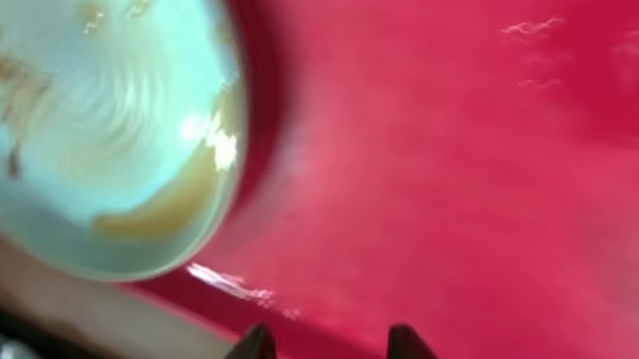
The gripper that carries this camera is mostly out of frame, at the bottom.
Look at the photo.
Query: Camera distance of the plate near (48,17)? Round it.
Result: Approx. 22cm
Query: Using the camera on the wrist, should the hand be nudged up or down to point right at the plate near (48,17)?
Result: Up
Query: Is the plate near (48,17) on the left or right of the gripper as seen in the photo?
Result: Left
